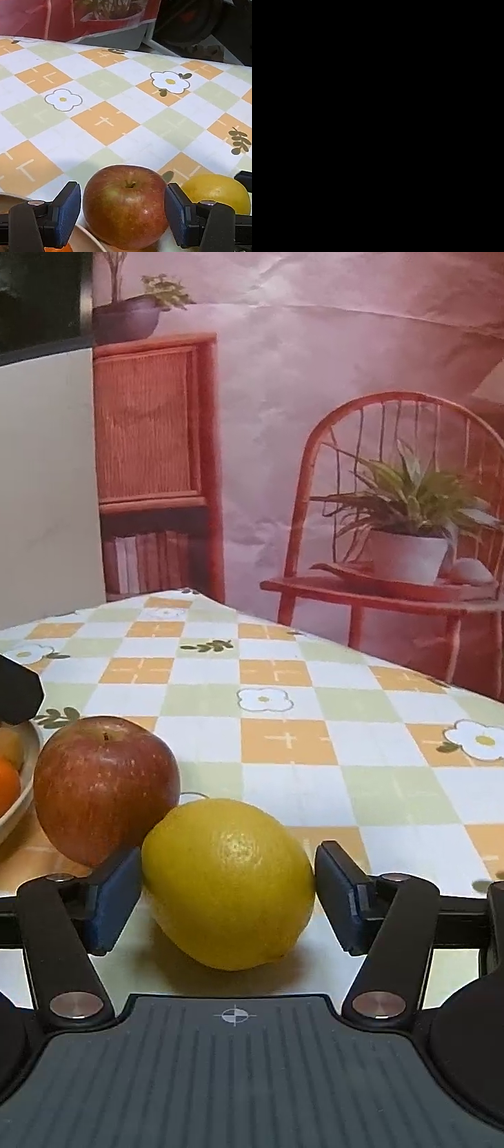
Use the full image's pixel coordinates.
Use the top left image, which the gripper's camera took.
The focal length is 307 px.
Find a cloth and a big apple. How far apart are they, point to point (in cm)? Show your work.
Cloth: at (61, 103), depth ~ 34.6 cm
Big apple: at (124, 206), depth ~ 19.2 cm
Difference across the image ~ 10.2 cm
Depth difference = 34.6 - 19.2 = 15.4 cm
Total distance = sqrt(difference across the image**2 + depth difference**2) = sqrt(10.2**2 + 15.4**2) = 18.5 cm
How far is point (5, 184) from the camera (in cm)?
24.9
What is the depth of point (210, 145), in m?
0.331
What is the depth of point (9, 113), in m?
0.318
